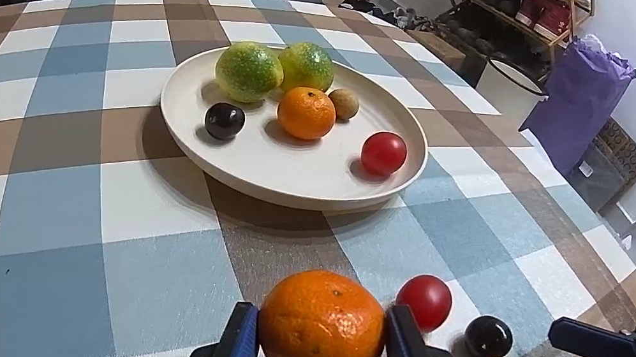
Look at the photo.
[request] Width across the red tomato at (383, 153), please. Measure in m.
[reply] 0.034 meters.
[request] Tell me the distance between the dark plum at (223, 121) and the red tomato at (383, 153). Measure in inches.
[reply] 4.8 inches.
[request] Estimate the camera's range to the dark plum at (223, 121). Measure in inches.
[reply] 10.8 inches.
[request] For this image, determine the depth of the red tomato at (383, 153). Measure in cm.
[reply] 29.4 centimeters.
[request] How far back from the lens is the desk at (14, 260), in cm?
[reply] 17.2 centimeters.
